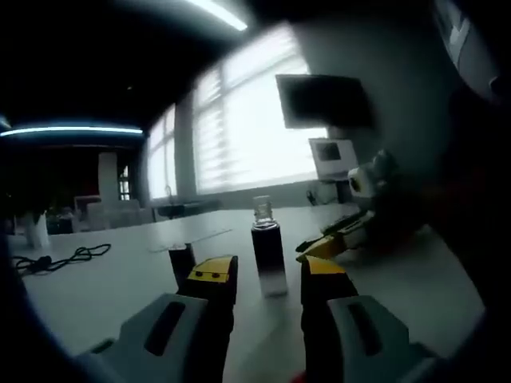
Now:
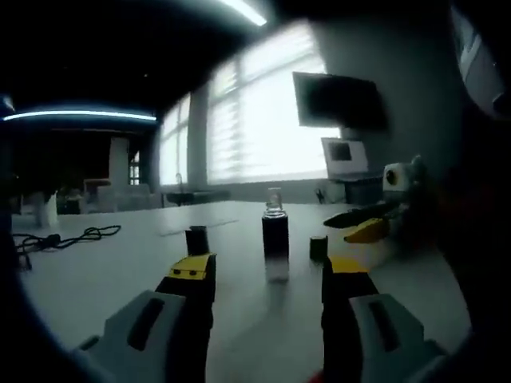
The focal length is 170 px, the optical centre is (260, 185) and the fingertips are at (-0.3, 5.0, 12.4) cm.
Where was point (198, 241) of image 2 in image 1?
[184, 259]
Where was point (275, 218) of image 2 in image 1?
[265, 229]
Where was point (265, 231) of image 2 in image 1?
[255, 244]
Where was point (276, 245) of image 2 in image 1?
[269, 258]
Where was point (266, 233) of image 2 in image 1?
[257, 246]
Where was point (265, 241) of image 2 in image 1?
[257, 255]
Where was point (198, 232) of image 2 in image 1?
[182, 251]
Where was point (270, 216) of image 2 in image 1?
[259, 228]
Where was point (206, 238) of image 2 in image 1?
[193, 255]
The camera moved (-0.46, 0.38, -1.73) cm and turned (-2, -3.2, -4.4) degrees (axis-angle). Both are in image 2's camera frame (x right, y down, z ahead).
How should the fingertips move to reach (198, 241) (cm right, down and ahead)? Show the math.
Same point in image 1: (184, 259)
Lens distortion: too large to triangulate
Estimated depth ≈ 17.3 cm
Right of the camera ≈ -7.0 cm
Down from the camera ≈ 6.2 cm
From the fingertips = (right, down, depth) − fingertips = (-7.0, 6.2, 17.3) − (-0.3, 5.0, 12.4) = (-6.7, 1.2, 4.9) cm
Would closing now pinch that exact spot? no
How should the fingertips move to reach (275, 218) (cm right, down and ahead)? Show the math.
Same point in image 1: (265, 229)
Lens distortion: small
Corrected for the turn = (265, 229) rotated by (2, 3.2, 4.4) degrees = (271, 223)
Parallax in y = 223 − 218 = 5 px, too small to triangulate
Estimated depth ≈ 18.9 cm
Right of the camera = (x − centre x) × depth ÷ focal length = (275 − 260) × 18.9 ÷ 170 = 1.7 cm
Down from the camera = (y − centre y) × depth ÷ focal length = (218 − 185) × 18.9 ÷ 170 = 3.7 cm
From the fingertips = (right, down, depth) − fingertips = (1.7, 3.7, 18.9) − (-0.3, 5.0, 12.4) = (2.0, -1.3, 6.5) cm
Would closing now pinch that exact spot? no
